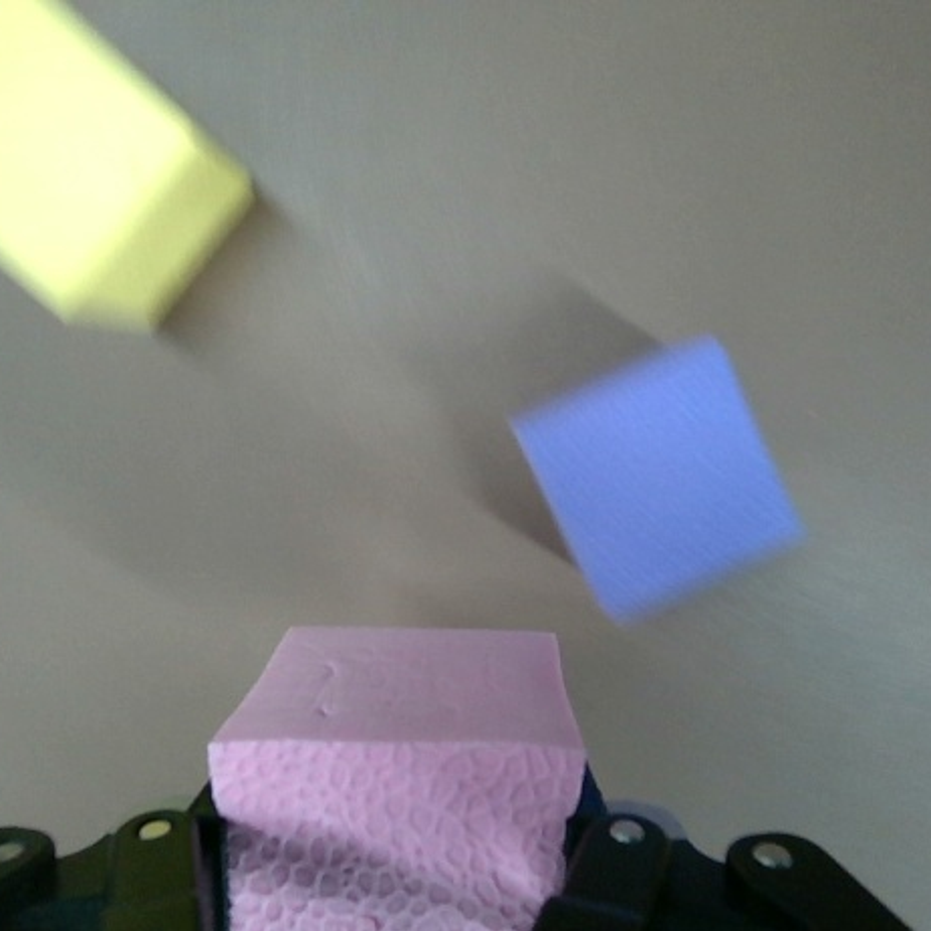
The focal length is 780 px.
If a finger tracing straight across the picture must touch the pink block seen at x=397, y=766 before the blue block seen at x=651, y=464, does it start from the left or right?
left
After a quarter turn clockwise of the image, which of the yellow block seen at x=25, y=129 or the blue block seen at x=651, y=464 lies closer to the left edge?
the blue block
To shift the view from the blue block seen at x=651, y=464 toward the yellow block seen at x=25, y=129, should the camera pan left or right?
left
From the camera's view, the space between the yellow block seen at x=25, y=129 and the pink block seen at x=397, y=766 lies on which side of the yellow block seen at x=25, y=129, right or left?
right
Moving the pink block seen at x=397, y=766 and the blue block seen at x=651, y=464 only sideways so that one eclipses the other as seen from the camera, which does the eclipsing, the blue block seen at x=651, y=464 or the pink block seen at x=397, y=766?
the pink block
If a fog effect that thickens with distance were added to this image, which of the pink block seen at x=397, y=766 or the yellow block seen at x=25, y=129 would look more washed out?
the yellow block
